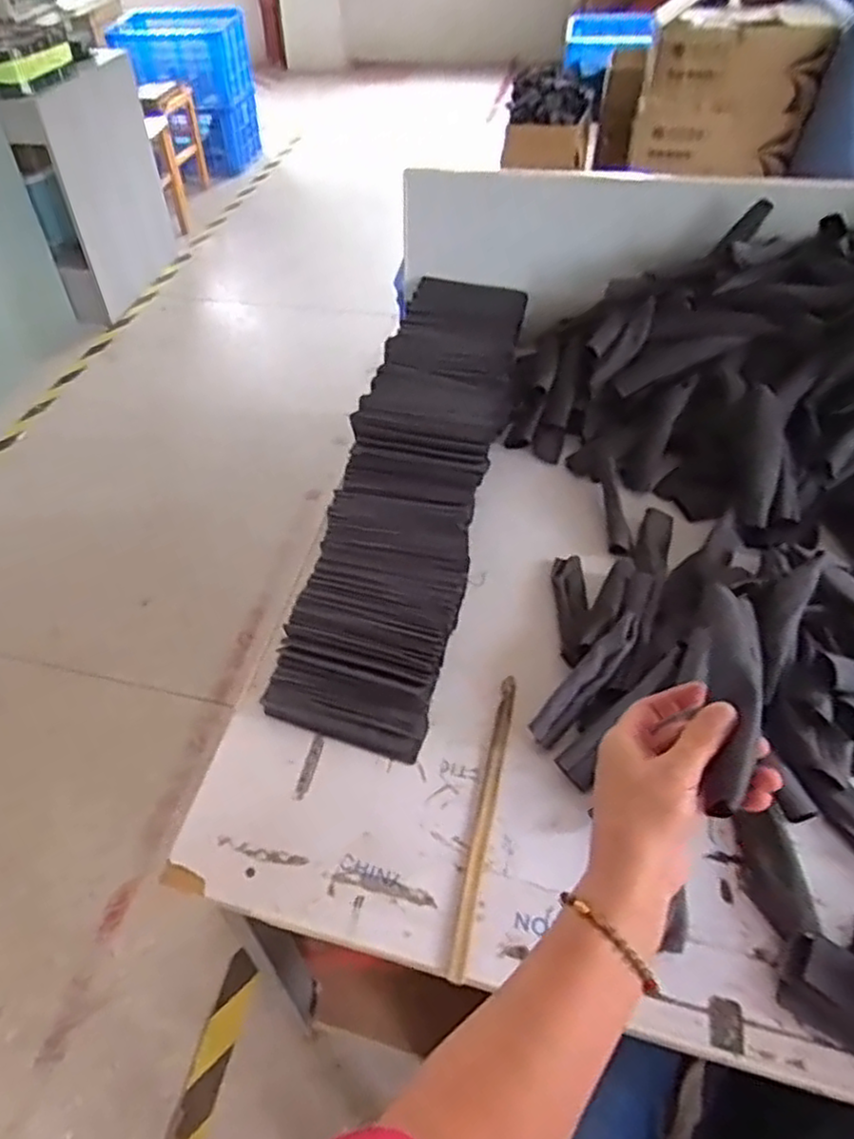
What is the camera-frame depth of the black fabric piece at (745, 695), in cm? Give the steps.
Edge pixels: (723, 583), (723, 818)
True size across the view: about 15.1 cm
Size in pixels = 818 - 583 = 235 px
Focal length: about 700 px
Distance = focal length * true size / size in pixels = 700 * 15.1 / 235 = 45.0 cm
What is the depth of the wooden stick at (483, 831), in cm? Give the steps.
Edge pixels: (508, 677), (453, 982)
True size across the view: about 26.6 cm
Size in pixels = sqrt((508 - 453)^2 + (982 - 677)^2) = 310 px
Distance = focal length * true size / size in pixels = 700 * 26.6 / 310 = 60.1 cm
